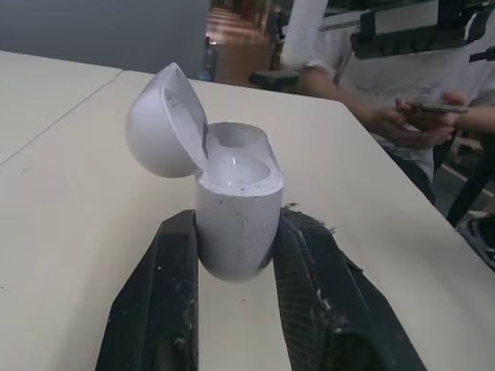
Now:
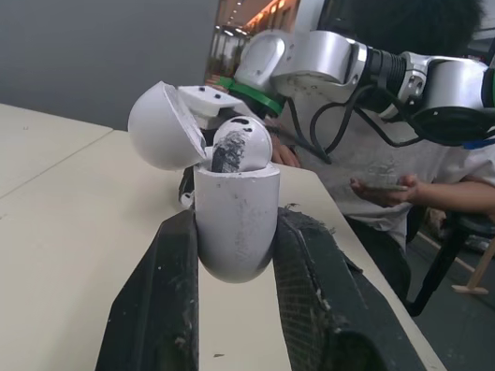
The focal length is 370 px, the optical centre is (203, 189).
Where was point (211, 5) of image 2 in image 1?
out of view
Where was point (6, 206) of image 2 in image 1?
[18, 159]
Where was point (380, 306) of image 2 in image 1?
on the gripper
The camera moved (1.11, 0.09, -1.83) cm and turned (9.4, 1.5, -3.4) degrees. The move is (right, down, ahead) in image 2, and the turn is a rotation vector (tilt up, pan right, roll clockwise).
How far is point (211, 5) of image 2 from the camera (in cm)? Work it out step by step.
Match in image 1: out of view, so can't triangulate
Depth by eye ≈ 74.3 cm
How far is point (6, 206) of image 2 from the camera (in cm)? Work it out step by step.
Match in image 1: (18, 159)
Lens distortion: small
With the camera's turn undone = (18, 159) rotated by (-9.4, -1.5, 3.4) degrees = (6, 208)
Disparity in y = 208 - 206 = 2 px, too small to triangulate
Depth by eye ≈ 34.9 cm
